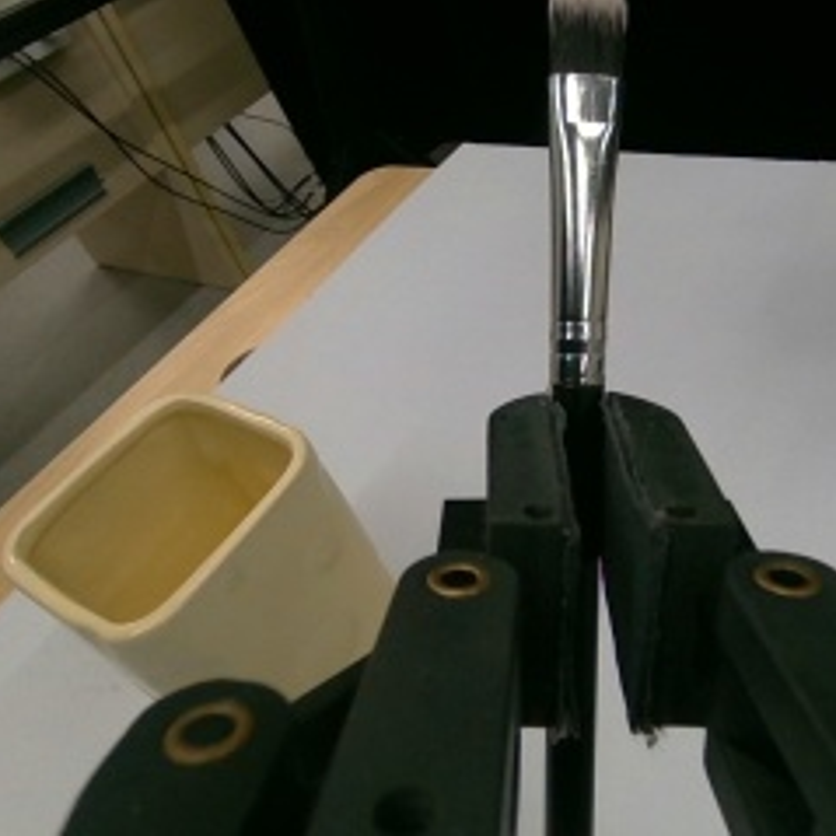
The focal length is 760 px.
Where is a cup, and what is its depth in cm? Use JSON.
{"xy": [176, 547], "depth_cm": 29.0}
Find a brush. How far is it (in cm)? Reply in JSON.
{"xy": [568, 753], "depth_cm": 9.5}
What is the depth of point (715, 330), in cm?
39.1
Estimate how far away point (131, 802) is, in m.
0.051
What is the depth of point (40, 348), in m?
1.800
